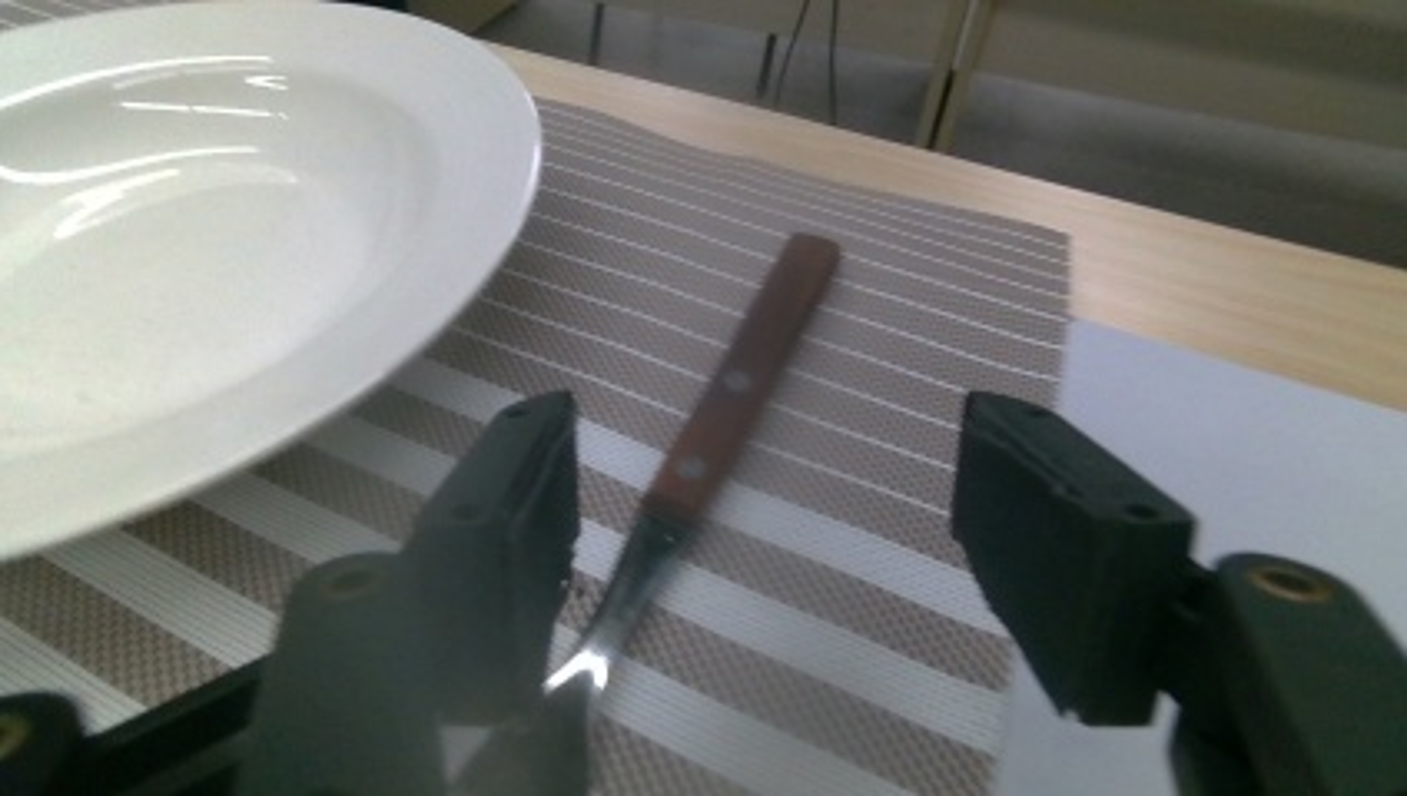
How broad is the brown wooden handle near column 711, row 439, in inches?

0.5

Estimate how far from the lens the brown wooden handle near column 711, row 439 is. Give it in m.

0.162

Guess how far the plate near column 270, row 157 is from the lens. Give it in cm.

21.9

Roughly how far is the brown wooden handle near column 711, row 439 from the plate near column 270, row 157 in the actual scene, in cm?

16.8

